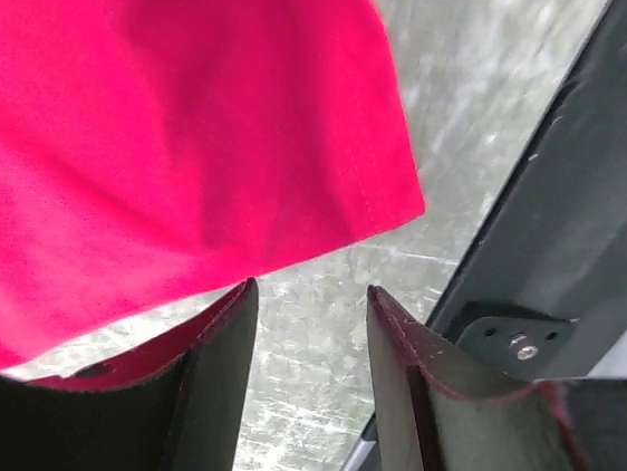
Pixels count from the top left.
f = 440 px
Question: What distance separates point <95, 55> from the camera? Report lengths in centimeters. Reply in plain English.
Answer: Its depth is about 11.7 cm.

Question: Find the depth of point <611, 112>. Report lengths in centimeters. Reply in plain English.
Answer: 15.9 cm from the camera.

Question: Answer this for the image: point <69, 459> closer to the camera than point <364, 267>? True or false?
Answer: True

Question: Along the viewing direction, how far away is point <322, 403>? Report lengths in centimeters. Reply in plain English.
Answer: I'd say 23.6 cm.

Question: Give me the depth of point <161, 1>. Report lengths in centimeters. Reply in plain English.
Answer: It's roughly 11.2 cm from the lens.

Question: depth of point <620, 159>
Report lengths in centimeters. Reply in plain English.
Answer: The depth is 17.1 cm.

